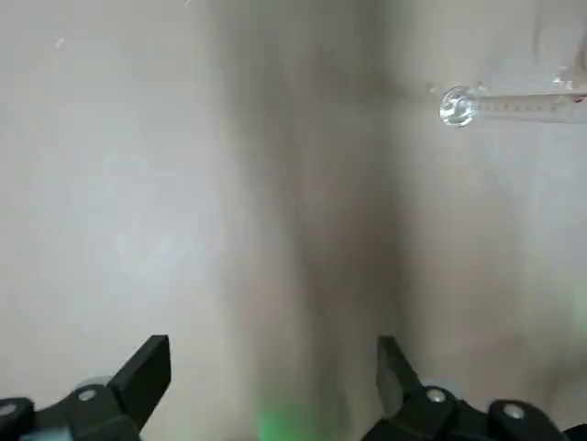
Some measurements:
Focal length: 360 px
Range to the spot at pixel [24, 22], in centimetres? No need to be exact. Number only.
40

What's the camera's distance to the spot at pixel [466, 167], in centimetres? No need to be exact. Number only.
58

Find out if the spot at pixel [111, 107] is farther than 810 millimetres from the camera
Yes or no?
no

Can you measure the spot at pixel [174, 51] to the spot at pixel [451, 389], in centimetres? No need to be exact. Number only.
79

